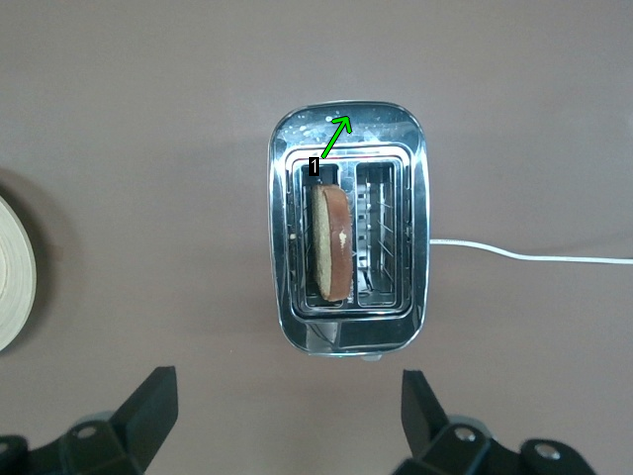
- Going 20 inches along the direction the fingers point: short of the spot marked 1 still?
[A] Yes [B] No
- B
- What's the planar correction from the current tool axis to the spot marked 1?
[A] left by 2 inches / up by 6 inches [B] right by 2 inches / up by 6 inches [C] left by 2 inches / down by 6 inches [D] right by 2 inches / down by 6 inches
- B
